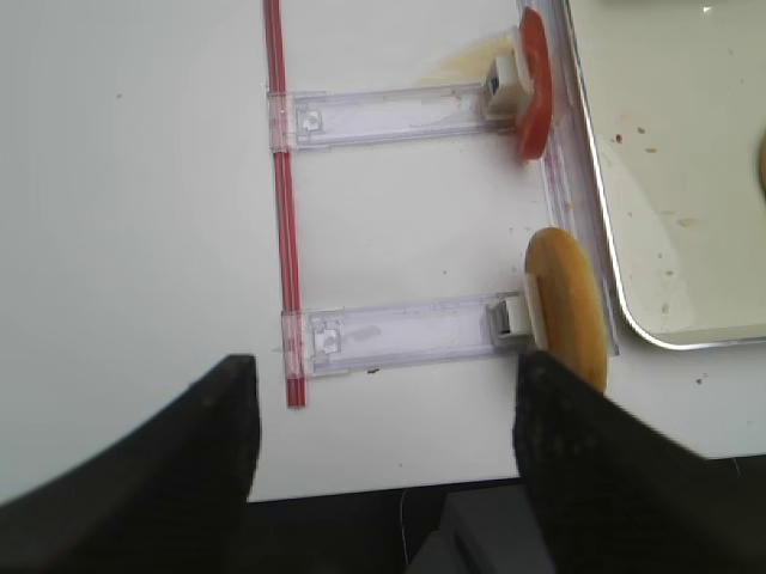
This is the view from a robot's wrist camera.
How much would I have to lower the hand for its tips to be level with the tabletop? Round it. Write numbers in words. Twenty-two centimetres.
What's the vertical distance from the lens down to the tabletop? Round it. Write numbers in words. Thirty-four centimetres.
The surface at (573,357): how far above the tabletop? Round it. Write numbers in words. Eight centimetres.
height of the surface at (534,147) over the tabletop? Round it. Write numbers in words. Four centimetres.
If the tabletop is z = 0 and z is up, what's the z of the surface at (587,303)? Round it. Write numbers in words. Nine centimetres.
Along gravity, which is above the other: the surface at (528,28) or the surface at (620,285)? The surface at (528,28).
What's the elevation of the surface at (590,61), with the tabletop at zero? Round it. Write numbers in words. Zero centimetres.
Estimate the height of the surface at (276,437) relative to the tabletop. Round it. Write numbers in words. Zero centimetres.
